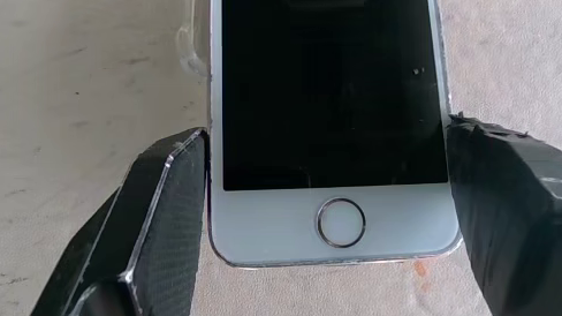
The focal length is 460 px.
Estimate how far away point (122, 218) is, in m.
0.066
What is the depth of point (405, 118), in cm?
10.2
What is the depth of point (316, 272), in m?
0.117
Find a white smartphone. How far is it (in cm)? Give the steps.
Location: (329, 100)
Opposite edges: (211, 46), (441, 46)
Size in the image = 441 − 211 = 230 px
Real size ≈ 5.4 cm
Depth = focal length × real size ÷ size in the image = 460 × 5.4 ÷ 230 = 10.8 cm
